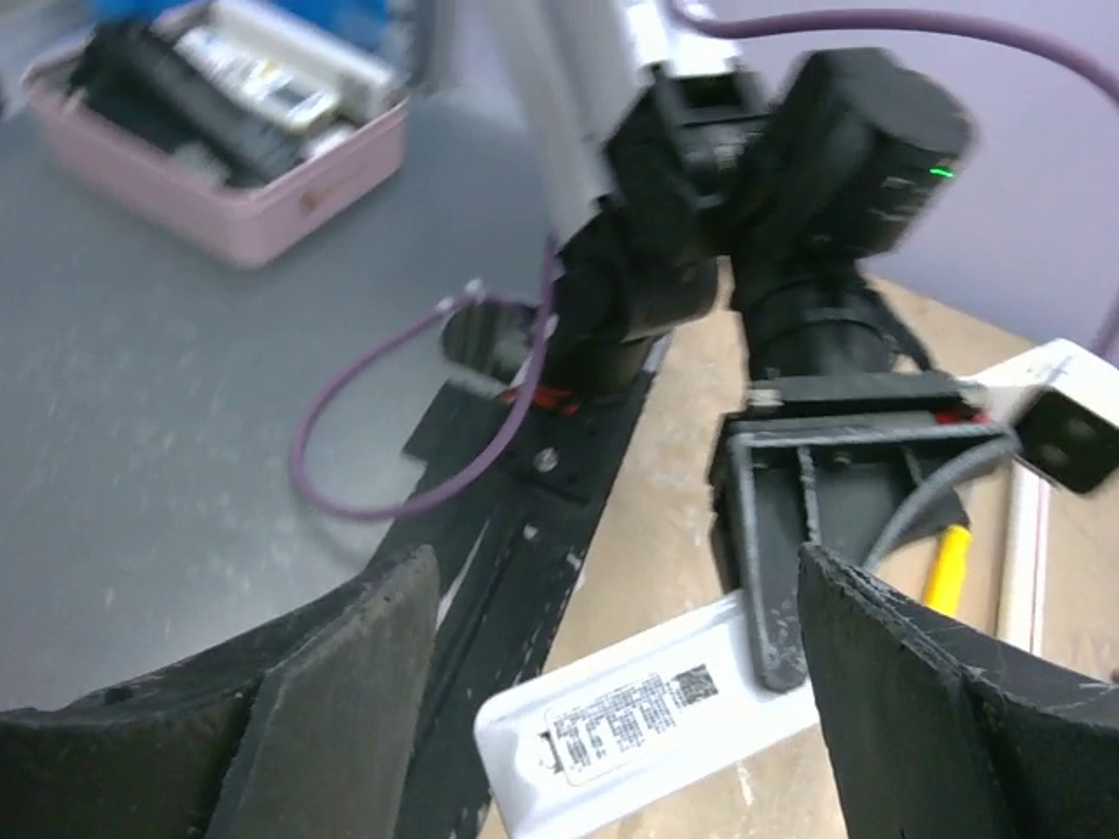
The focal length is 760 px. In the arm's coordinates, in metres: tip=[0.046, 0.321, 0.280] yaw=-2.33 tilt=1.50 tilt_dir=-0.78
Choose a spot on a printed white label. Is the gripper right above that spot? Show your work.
Printed white label: at (632, 717)
Spot straight below the gripper: (528, 738)
Gap right in the picture: about 0.030 m
Gap up in the picture: about 0.006 m
Picture right, in the arm's axes = (cos(yaw), sin(yaw)) = (cos(-2.33), sin(-2.33)) = (-0.688, -0.725)
Picture up, in the arm's axes = (-sin(yaw), cos(yaw)) = (0.725, -0.688)
Move = gap right * picture right + gap up * picture up = 0.030 * (-0.688, -0.725) + 0.006 * (0.725, -0.688) = (-0.016, -0.026) m
Target = tip + move = (0.046, 0.321) + (-0.016, -0.026) = (0.030, 0.295) m
Distance to move = sqrt((-0.016)^2 + (-0.026)^2) = 0.031 m
Lined up (within 0.02 m)? 0.031 >= 0.02, so no
